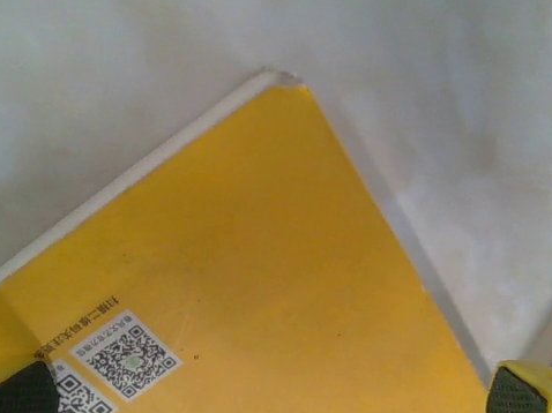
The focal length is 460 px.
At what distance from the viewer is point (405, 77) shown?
0.361ft

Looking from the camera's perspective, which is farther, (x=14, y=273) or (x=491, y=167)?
(x=491, y=167)

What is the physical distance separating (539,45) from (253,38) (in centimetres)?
7.7

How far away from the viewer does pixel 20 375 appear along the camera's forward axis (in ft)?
0.274

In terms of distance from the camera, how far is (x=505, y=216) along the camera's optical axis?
13.2 centimetres

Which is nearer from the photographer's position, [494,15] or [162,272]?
[162,272]

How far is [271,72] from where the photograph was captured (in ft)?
0.326

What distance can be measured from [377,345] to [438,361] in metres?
0.024

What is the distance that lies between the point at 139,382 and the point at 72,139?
53 mm

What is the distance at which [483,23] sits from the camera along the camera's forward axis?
0.370 ft

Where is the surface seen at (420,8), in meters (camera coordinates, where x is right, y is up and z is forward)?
(0.034, 0.046, 0.107)

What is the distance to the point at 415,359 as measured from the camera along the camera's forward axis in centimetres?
12.3

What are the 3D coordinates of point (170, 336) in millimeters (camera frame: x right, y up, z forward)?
(-23, -28, 96)

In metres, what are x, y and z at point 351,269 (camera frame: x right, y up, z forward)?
(0.018, -0.015, 0.107)

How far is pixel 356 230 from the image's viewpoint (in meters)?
0.106

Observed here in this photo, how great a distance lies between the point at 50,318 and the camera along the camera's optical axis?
8.9 cm

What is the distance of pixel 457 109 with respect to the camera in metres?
0.117

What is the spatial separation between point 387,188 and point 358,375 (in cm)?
4.9

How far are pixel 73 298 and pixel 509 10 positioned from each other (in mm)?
122

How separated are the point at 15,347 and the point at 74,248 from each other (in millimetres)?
24

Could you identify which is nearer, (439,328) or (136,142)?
(136,142)
